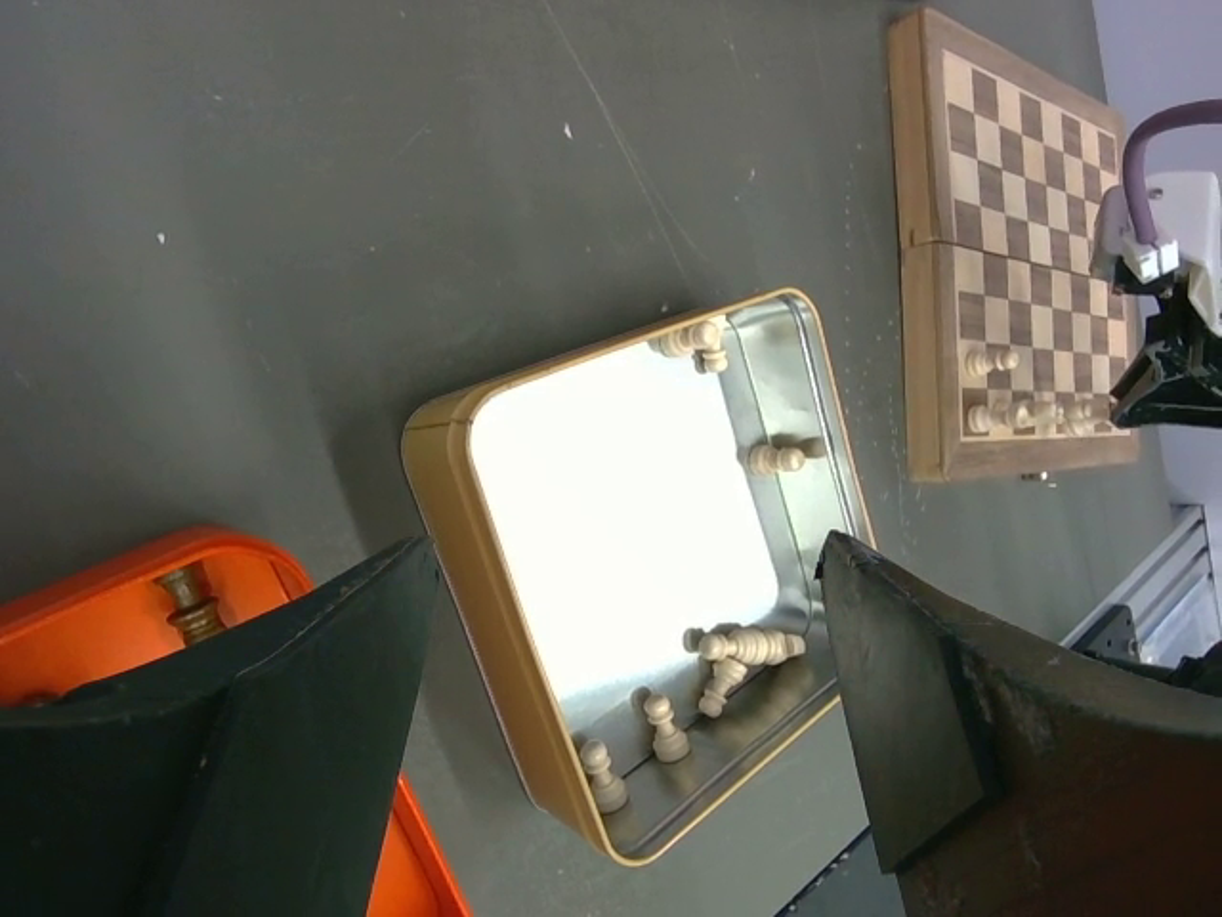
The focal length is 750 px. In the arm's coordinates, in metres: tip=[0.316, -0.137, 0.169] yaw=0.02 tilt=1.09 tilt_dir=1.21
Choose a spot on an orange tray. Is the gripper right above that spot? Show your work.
Orange tray: pixel (96, 625)
Spot straight below the gripper: (390, 545)
Offset right in the image ≈ -0.088 m
Offset up in the image ≈ -0.022 m
Image right, in the arm's axes = (cos(yaw), sin(yaw)) = (cos(0.02), sin(0.02)) = (1.000, 0.020)
Image up, in the arm's axes = (-sin(yaw), cos(yaw)) = (-0.020, 1.000)
Move = offset right × image right + offset up × image up = -0.088 × (1.000, 0.020) + (-0.022) × (-0.020, 1.000) = (-0.088, -0.024) m
Goal = tip + move = (0.316, -0.137) + (-0.088, -0.024) = (0.228, -0.161) m
Length of the move = √((-0.088)² + (-0.024)²) = 0.091 m
Lined up (within 0.02 m)? 0.091 ≥ 0.02, so no
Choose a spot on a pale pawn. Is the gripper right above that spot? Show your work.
Pale pawn: pixel (673, 746)
Spot straight below the gripper: (390, 545)
Offset right in the image ≈ 0.124 m
Offset up in the image ≈ -0.089 m
Image right, in the arm's axes = (cos(yaw), sin(yaw)) = (cos(0.02), sin(0.02)) = (1.000, 0.020)
Image up, in the arm's axes = (-sin(yaw), cos(yaw)) = (-0.020, 1.000)
Move = offset right × image right + offset up × image up = 0.124 × (1.000, 0.020) + (-0.089) × (-0.020, 1.000) = (0.126, -0.087) m
Goal = tip + move = (0.316, -0.137) + (0.126, -0.087) = (0.442, -0.224) m
Length of the move = √(0.126² + (-0.087)²) = 0.153 m
Lined up (within 0.02 m)? 0.153 ≥ 0.02, so no
